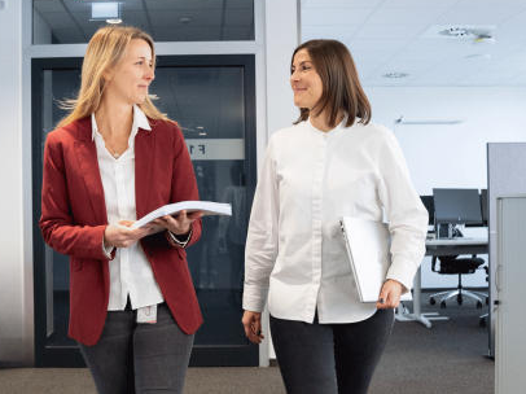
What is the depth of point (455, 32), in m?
5.05
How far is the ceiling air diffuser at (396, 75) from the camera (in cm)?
689.5
